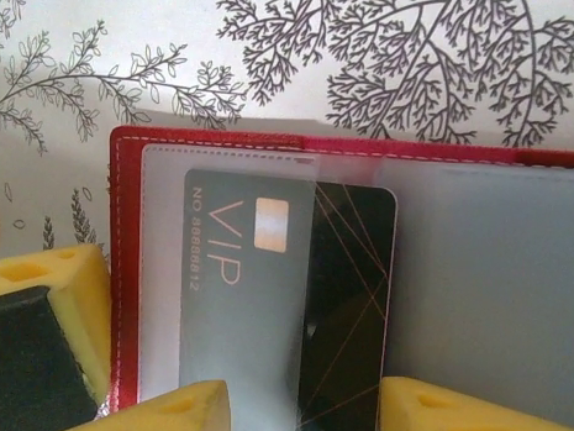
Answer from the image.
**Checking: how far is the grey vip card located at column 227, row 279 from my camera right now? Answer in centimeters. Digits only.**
11.5

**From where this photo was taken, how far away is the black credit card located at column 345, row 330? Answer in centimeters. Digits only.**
10.0

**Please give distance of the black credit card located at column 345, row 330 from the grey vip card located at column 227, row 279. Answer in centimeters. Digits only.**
3.1

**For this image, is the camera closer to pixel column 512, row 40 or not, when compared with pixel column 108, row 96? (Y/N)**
Y

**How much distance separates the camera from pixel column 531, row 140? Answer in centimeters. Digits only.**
8.5

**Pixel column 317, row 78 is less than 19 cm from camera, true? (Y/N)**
Y

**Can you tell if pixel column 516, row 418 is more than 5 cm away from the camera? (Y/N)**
Y

